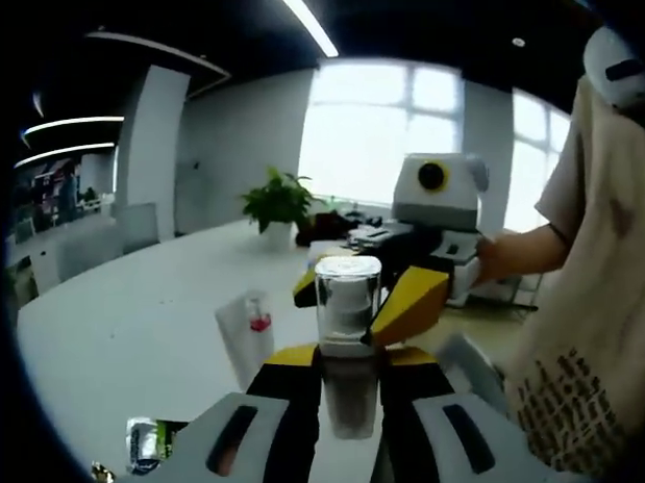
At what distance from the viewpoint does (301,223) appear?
1.04 meters

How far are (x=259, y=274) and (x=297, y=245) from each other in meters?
0.39

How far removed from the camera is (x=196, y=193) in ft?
9.01

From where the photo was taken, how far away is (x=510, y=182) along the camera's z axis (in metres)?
1.63

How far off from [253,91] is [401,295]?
120.60 inches

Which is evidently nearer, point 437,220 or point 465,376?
point 437,220

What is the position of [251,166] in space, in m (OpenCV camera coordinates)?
(-0.863, -0.906, 2.460)

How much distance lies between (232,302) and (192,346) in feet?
0.84

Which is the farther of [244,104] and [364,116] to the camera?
[244,104]

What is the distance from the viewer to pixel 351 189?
2.25 meters

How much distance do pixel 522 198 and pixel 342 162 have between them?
79.88 inches

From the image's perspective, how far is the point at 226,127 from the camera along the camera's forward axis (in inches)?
95.92

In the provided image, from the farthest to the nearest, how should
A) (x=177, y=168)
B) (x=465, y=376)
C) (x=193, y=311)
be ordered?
(x=177, y=168) → (x=193, y=311) → (x=465, y=376)

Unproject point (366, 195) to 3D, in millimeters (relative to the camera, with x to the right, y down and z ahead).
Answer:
(449, -483, 2230)

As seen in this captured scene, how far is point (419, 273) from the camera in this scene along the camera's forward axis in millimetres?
93

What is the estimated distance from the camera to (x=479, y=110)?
1553mm

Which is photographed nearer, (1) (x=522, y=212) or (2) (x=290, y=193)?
(2) (x=290, y=193)

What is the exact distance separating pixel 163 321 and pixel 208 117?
3094mm

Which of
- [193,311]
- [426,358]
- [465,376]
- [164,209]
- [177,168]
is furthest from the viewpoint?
[177,168]

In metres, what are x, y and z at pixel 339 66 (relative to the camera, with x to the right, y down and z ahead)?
(0.132, -2.021, 1.943)

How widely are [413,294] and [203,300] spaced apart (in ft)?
2.01

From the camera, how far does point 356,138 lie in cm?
211.3

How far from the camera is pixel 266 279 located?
28.22 inches
